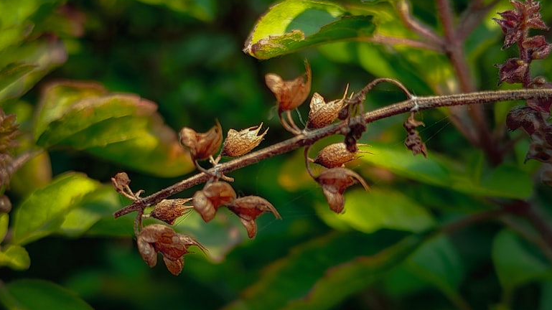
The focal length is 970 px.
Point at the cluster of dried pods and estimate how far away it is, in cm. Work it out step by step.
Location: (245, 144)
Edge pixels: (136, 230), (407, 90)
Apparent size = √((407 − 136)² + (230 − 90)²) = 305 px
Physical size ≈ 3.8 cm
Depth = focal length × physical size ÷ apparent size = 970 × 3.8 ÷ 305 = 12.1 cm
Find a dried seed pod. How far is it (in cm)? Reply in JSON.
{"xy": [164, 246], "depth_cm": 12.0}
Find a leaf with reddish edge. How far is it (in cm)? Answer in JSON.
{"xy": [290, 299], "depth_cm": 14.8}
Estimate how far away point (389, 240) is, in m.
0.152
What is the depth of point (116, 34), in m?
0.200
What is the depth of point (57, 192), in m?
0.140
